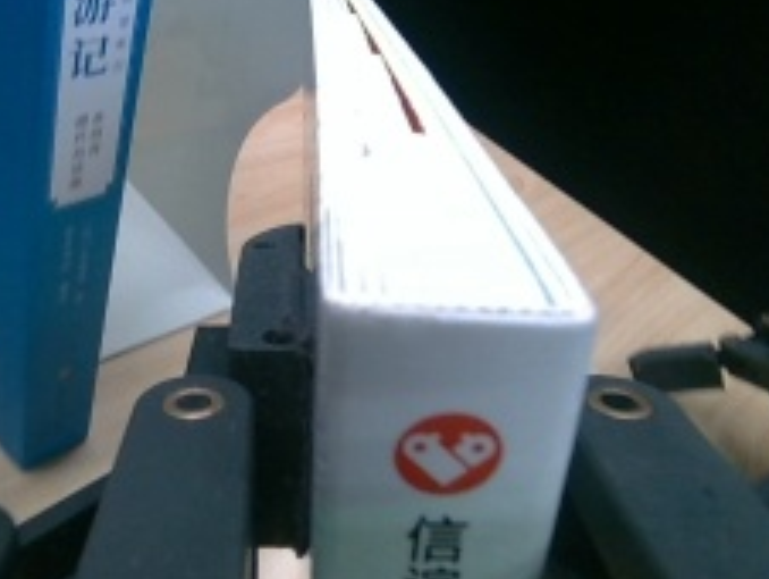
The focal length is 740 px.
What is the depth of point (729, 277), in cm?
107.4
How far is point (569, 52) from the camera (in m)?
1.192
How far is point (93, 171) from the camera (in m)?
0.194
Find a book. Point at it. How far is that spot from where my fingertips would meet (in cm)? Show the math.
Where the fingertips would meet: pixel (350, 294), depth ~ 11.4 cm
Book: pixel (457, 315), depth ~ 5.5 cm
Forward = object depth - fingertip depth = 5.5 - 11.4 = -5.9 cm
Right of the fingertips ~ 0.3 cm
Down from the fingertips ~ -0.2 cm
Total distance = sqrt(forward**2 + right**2 + down**2) = sqrt((-5.9)**2 + 0.3**2 + (-0.2)**2) = 5.9 cm
